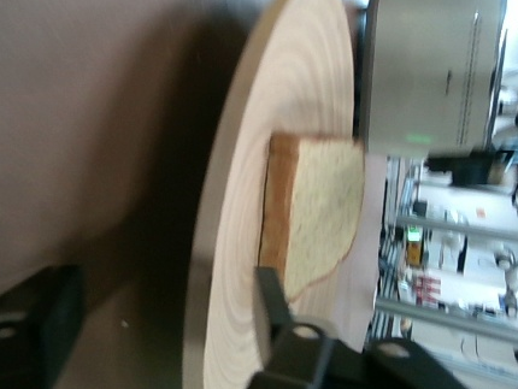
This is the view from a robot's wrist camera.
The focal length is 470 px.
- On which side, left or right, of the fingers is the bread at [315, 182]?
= right
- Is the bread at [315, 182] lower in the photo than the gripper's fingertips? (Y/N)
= N
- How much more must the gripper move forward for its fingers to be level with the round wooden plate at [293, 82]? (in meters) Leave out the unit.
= 0.144
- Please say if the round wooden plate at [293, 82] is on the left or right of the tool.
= right
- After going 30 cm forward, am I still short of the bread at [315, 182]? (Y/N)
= N
